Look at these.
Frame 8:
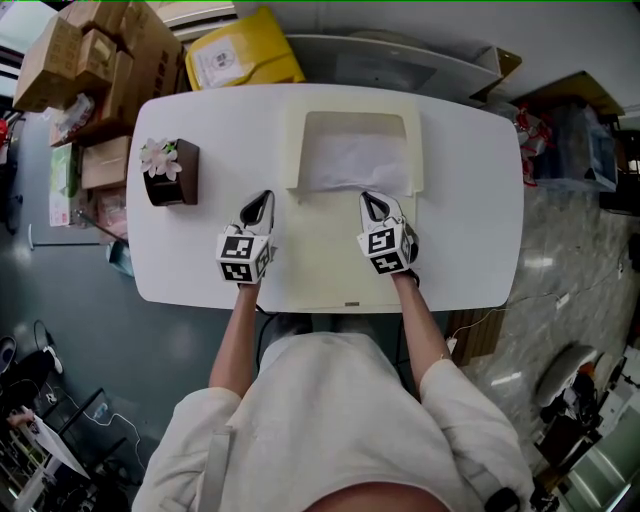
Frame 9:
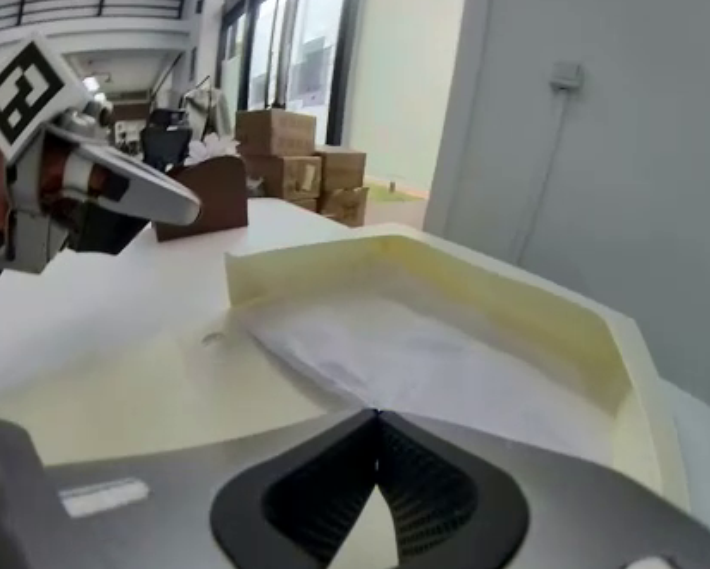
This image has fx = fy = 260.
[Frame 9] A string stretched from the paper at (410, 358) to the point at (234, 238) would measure 13 inches.
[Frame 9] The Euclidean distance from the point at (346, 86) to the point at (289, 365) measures 70 inches.
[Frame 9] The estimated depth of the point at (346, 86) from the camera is 55 inches.
